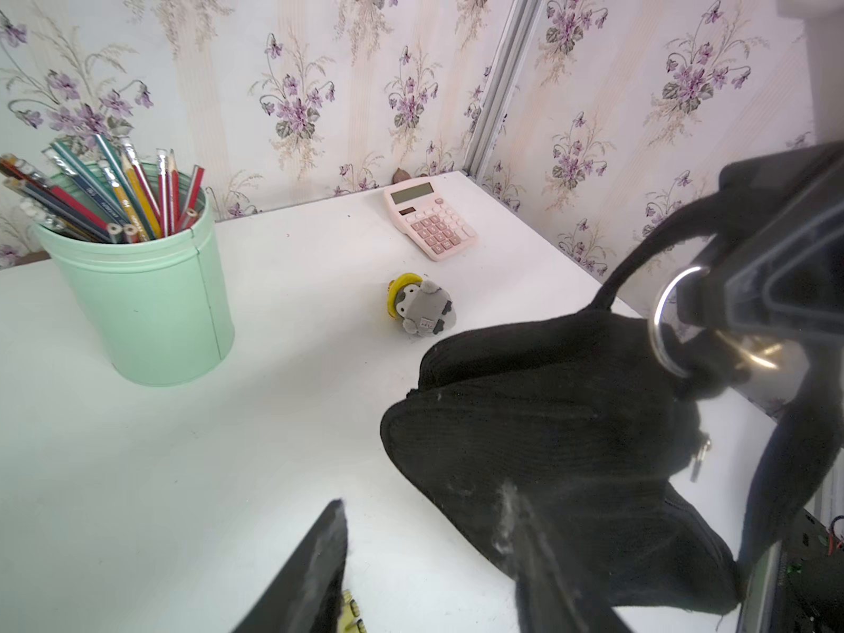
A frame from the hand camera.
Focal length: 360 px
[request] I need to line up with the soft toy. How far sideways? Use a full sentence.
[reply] The left-right offset of the soft toy with respect to the end effector is 1.5 centimeters left.
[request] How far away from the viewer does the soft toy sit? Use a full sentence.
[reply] From the look of it, the soft toy is 41.6 centimeters from the camera.
